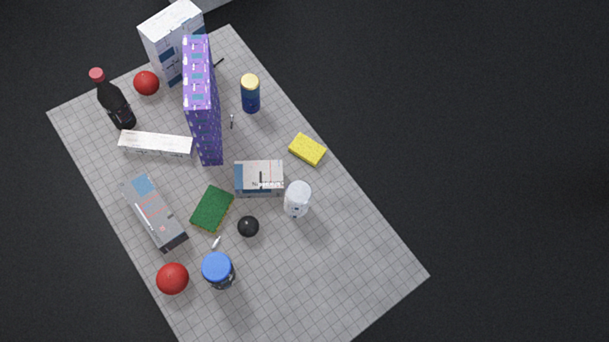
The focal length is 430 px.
How far away does the bottle seen at (113, 101) sit from the point where this was shot? Round it. Don't use digits.

one hundred five centimetres

The jar seen at (218, 271): more than 50 centimetres from the lens or not?

yes

The can seen at (250, 93) from the surface at (238, 166), distance? Round it. Don't use digits.

twenty centimetres

Which of these is closer to the viewer: the surface at (503, 172) or the box seen at (156, 144)?

the box seen at (156, 144)

How far from the camera would you say the can seen at (250, 93) is? Round it. Don't use digits.

one hundred thirteen centimetres

Please tell me the depth of the surface at (130, 98) as seen from the camera. Round it. Don't use digits.

one hundred twenty-two centimetres

Camera distance of the surface at (83, 214)? Round it. Don't use digits.

one hundred eighty-two centimetres

